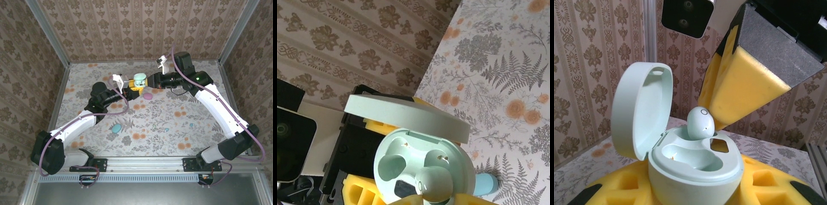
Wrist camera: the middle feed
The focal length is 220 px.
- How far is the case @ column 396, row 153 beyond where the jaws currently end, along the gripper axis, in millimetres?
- 33 mm
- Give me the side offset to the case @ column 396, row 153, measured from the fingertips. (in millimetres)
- 23 mm to the left
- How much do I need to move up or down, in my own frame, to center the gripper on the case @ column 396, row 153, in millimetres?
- 3 mm up
